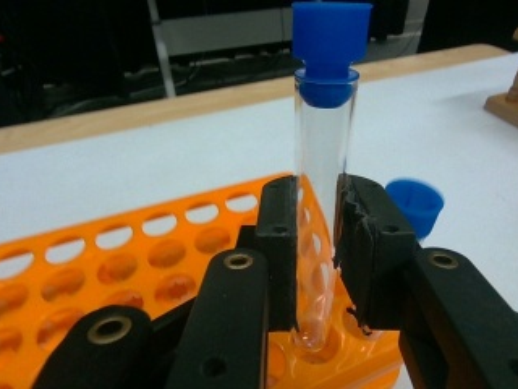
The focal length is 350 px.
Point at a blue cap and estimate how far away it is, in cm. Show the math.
Location: (416, 198)
Edges: (403, 178), (433, 223)
Size in pixels = √((433 − 403)² + (223 − 178)²) = 54 px
Physical size ≈ 1.3 cm
Depth = focal length × physical size ÷ size in pixels = 350 × 1.3 ÷ 54 = 8.4 cm
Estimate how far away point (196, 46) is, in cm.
159.5
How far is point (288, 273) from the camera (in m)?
0.08
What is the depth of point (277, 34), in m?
1.72
